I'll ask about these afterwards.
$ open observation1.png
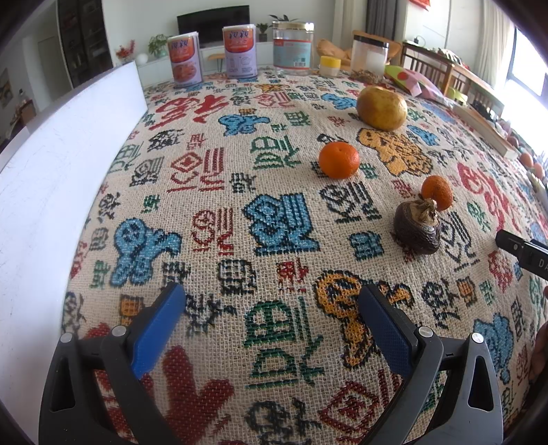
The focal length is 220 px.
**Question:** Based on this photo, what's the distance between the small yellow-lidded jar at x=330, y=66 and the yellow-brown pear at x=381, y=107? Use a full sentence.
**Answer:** Measured in 3D, the distance from the small yellow-lidded jar at x=330, y=66 to the yellow-brown pear at x=381, y=107 is 26.2 centimetres.

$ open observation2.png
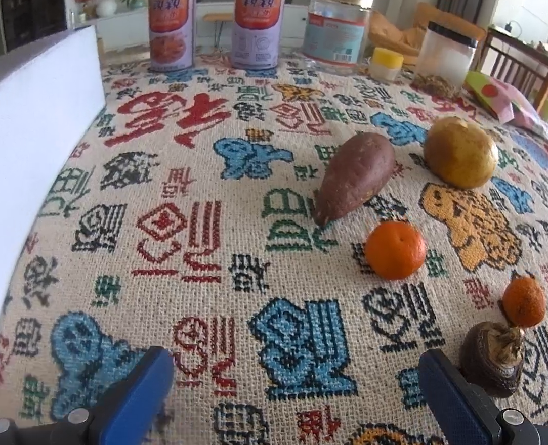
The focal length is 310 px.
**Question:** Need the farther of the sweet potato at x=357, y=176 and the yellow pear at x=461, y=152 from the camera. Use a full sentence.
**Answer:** Comparing the yellow pear at x=461, y=152 and the sweet potato at x=357, y=176, the more distant object is the yellow pear.

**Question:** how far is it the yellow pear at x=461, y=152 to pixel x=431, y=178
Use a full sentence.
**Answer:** The yellow pear at x=461, y=152 and pixel x=431, y=178 are 3.8 centimetres apart.

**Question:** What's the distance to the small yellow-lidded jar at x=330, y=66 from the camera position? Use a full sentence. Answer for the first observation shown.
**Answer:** The small yellow-lidded jar at x=330, y=66 is at a depth of 36.5 centimetres.

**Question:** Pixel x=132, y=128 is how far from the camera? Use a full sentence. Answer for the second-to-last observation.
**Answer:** Looking through the camera, pixel x=132, y=128 is about 24.1 centimetres away.

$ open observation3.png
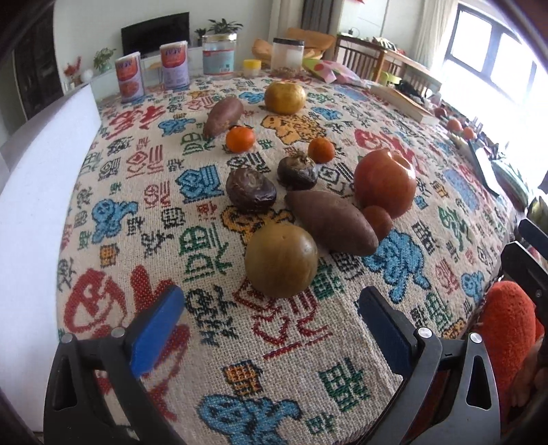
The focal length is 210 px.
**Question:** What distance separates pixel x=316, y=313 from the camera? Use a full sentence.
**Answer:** Seen from the camera, pixel x=316, y=313 lies at a depth of 13.7 centimetres.

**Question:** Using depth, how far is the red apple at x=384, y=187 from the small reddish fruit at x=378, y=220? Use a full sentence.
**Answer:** The red apple at x=384, y=187 and the small reddish fruit at x=378, y=220 are 3.1 centimetres apart.

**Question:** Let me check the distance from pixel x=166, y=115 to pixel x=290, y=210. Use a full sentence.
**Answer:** A straight line from pixel x=166, y=115 to pixel x=290, y=210 would be 28.4 centimetres long.

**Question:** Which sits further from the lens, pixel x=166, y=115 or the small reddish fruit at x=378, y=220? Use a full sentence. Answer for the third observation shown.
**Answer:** Of the small reddish fruit at x=378, y=220 and pixel x=166, y=115, the one farther from the camera is pixel x=166, y=115.

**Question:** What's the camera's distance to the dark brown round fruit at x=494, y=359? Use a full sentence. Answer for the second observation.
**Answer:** The camera's distance to the dark brown round fruit at x=494, y=359 comes out to 10.5 centimetres.

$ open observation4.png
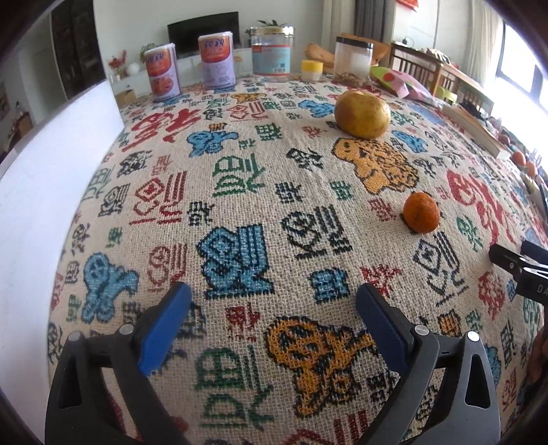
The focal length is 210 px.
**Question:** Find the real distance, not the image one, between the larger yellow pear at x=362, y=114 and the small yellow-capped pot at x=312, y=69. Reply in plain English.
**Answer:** Straight-line distance, the larger yellow pear at x=362, y=114 to the small yellow-capped pot at x=312, y=69: 26.1 centimetres.

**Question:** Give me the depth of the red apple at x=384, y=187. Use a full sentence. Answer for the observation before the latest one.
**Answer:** As far as I can tell, the red apple at x=384, y=187 is 16.1 centimetres from the camera.

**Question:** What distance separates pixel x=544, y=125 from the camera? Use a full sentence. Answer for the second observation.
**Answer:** The depth of pixel x=544, y=125 is 40.7 centimetres.

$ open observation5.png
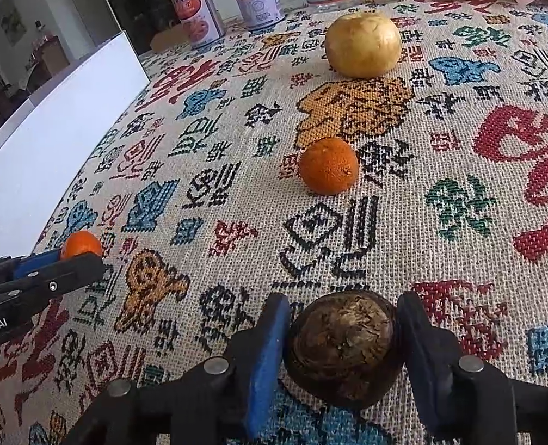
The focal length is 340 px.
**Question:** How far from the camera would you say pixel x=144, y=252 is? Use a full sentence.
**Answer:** Pixel x=144, y=252 has a depth from the camera of 21.2 centimetres.

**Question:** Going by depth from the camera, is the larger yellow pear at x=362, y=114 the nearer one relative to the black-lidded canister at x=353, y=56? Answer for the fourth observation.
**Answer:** yes

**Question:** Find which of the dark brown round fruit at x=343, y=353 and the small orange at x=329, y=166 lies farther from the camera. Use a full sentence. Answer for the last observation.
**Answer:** Comparing the dark brown round fruit at x=343, y=353 with the small orange at x=329, y=166, the object at greater depth is the small orange.

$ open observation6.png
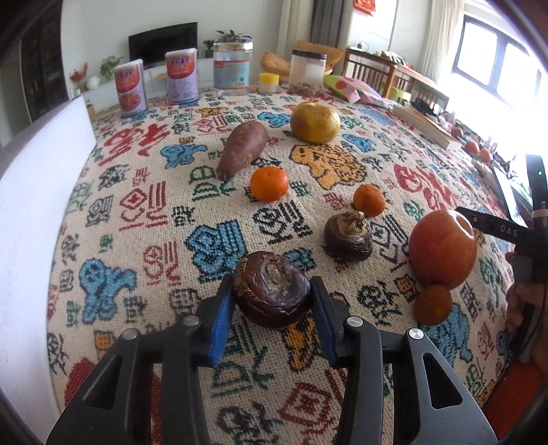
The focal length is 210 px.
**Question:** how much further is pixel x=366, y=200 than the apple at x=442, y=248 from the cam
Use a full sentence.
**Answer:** How much farther pixel x=366, y=200 is than the apple at x=442, y=248 from the camera: 5.9 centimetres.

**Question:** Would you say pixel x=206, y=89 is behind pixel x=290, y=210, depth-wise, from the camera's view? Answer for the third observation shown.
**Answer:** yes

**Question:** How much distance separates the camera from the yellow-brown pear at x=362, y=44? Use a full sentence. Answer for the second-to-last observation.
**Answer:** Along the camera's viewing axis, the yellow-brown pear at x=362, y=44 is 22.1 centimetres out.

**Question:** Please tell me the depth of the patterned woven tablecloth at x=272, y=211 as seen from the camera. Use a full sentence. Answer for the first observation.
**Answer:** The distance between the lens and the patterned woven tablecloth at x=272, y=211 is 14.8 centimetres.

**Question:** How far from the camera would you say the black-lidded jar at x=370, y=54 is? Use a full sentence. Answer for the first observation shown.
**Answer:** The scene depth at the black-lidded jar at x=370, y=54 is 33.4 centimetres.

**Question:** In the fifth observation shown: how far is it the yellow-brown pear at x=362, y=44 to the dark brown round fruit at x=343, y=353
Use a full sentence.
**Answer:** Taking depth into account, the yellow-brown pear at x=362, y=44 and the dark brown round fruit at x=343, y=353 are 22.1 centimetres apart.

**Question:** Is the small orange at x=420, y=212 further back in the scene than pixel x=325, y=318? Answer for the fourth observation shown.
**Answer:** yes

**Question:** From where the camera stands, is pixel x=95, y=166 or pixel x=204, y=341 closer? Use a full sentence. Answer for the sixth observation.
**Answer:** Of pixel x=95, y=166 and pixel x=204, y=341, the shallower in depth is pixel x=204, y=341.

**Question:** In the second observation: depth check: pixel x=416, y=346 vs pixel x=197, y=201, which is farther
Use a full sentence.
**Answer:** Of the pair pixel x=416, y=346 and pixel x=197, y=201, the one farther out is pixel x=197, y=201.

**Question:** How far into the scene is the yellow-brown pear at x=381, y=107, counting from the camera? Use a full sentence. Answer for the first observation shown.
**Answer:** Looking through the camera, the yellow-brown pear at x=381, y=107 is about 20.3 centimetres away.

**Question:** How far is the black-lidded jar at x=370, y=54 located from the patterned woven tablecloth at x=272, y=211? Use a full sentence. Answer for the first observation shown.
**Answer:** From the black-lidded jar at x=370, y=54 to the patterned woven tablecloth at x=272, y=211 it is 46.8 centimetres.

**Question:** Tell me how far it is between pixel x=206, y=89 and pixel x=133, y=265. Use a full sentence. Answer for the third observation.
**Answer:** The estimated distance from pixel x=133, y=265 to pixel x=206, y=89 is 40.6 centimetres.

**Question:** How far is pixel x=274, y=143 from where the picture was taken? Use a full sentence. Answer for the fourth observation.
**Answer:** From the lens, pixel x=274, y=143 is about 20.6 centimetres away.

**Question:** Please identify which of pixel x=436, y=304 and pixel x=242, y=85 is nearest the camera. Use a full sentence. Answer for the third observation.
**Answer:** Looking at pixel x=436, y=304 and pixel x=242, y=85, what sits nearer the lens is pixel x=436, y=304.

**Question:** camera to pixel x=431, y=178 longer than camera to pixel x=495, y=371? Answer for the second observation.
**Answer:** yes

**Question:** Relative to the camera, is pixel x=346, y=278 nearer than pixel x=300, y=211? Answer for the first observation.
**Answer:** yes

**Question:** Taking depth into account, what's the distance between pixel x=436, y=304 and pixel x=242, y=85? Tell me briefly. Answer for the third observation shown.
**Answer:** Straight-line distance, pixel x=436, y=304 to pixel x=242, y=85: 50.9 centimetres.

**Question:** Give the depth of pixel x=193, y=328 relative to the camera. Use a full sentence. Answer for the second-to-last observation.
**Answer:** Pixel x=193, y=328 has a depth from the camera of 15.9 centimetres.

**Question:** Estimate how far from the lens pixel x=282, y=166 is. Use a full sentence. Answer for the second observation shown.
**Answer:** Pixel x=282, y=166 has a depth from the camera of 22.7 centimetres.

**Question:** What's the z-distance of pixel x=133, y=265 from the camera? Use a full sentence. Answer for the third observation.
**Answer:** As far as I can tell, pixel x=133, y=265 is 14.3 centimetres from the camera.

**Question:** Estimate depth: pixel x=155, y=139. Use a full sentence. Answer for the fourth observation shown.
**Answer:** Pixel x=155, y=139 is at a depth of 22.6 centimetres.

